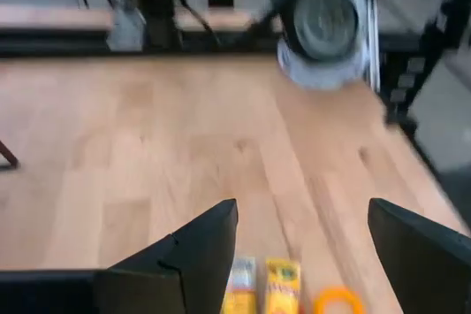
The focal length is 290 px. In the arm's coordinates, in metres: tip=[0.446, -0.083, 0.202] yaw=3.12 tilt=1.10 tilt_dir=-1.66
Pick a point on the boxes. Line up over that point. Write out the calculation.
Boxes: at (270, 288)
Going straight down, the gripper lands: below the picture
Error right in the picture ≈ 0.005 m
Error up in the picture ≈ 0.026 m
Picture right, in the arm's axes = (cos(yaw), sin(yaw)) = (cos(3.12), sin(3.12)) = (-1.000, 0.022)
Picture up, in the arm's axes = (-sin(yaw), cos(yaw)) = (-0.022, -1.000)
Move = error right × picture right + error up × picture up = 0.005 × (-1.000, 0.022) + 0.026 × (-0.022, -1.000) = (-0.006, -0.026) m
Target = tip + move = (0.446, -0.083) + (-0.006, -0.026) = (0.440, -0.109) m
Length of the move = √((-0.006)² + (-0.026)²) = 0.027 m
Already lined up (within 0.02 m)? 0.027 ≥ 0.02, so no
